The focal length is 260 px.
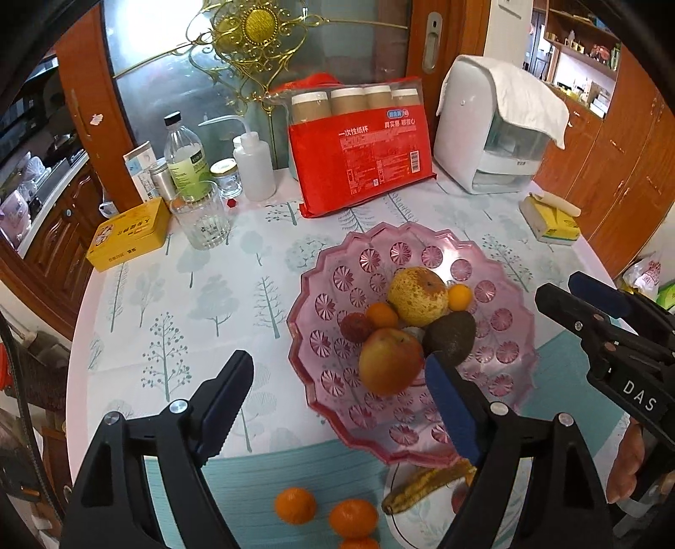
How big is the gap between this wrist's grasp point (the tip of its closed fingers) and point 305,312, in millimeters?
130

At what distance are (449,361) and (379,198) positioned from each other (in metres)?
0.409

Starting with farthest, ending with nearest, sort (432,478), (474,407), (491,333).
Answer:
(491,333)
(432,478)
(474,407)

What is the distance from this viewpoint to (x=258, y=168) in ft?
1.326

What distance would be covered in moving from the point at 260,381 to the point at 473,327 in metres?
0.250

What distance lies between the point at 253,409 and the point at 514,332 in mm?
314

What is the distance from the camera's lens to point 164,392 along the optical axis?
0.840 ft

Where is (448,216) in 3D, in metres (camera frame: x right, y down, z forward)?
(0.209, -0.130, 0.436)

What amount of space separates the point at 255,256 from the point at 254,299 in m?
0.076

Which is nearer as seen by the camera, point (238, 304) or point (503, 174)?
point (238, 304)

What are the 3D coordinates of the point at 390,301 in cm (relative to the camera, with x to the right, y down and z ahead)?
(6.2, 1.8, 29.1)

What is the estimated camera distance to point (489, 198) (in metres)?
0.479

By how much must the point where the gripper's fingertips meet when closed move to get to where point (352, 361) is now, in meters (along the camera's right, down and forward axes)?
(0.018, 0.046, 0.140)

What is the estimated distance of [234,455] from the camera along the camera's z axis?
0.733ft

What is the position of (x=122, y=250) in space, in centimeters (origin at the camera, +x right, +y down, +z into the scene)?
(-39.5, -6.7, 35.8)

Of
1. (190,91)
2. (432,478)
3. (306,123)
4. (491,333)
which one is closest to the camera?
(432,478)

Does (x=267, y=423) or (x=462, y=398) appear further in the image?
(x=267, y=423)

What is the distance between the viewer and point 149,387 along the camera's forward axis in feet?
0.841

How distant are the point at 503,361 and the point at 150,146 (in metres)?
0.700

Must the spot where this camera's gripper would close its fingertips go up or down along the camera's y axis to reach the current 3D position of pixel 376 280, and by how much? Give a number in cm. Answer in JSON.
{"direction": "up", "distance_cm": 4.2}

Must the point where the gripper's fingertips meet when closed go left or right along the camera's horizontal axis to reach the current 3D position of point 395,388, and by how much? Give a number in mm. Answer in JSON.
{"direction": "right", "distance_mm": 57}

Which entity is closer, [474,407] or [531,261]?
[474,407]

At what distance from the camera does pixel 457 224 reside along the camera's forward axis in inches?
16.75

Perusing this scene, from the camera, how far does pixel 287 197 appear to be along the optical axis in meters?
0.459

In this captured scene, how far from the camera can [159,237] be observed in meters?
0.383

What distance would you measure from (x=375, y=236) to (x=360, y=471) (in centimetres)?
27.2

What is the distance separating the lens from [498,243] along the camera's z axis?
1.320ft
